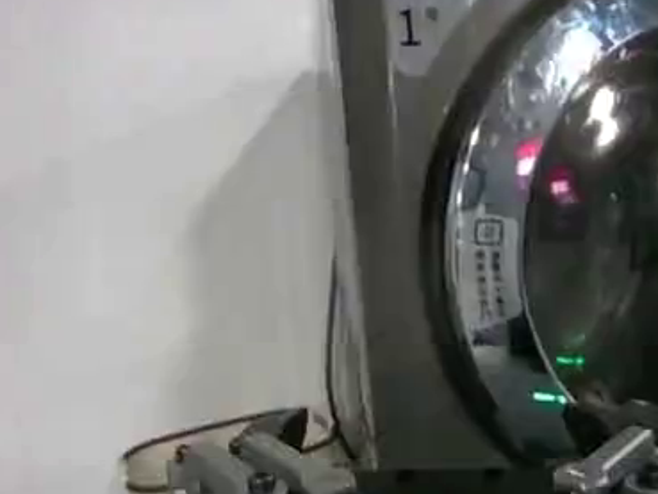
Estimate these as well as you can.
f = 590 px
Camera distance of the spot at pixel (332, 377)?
approximately 131.8 centimetres
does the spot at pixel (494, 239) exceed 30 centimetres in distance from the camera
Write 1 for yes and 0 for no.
1
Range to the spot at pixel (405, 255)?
approximately 56.3 centimetres
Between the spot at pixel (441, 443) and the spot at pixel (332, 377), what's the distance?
approximately 75.9 centimetres
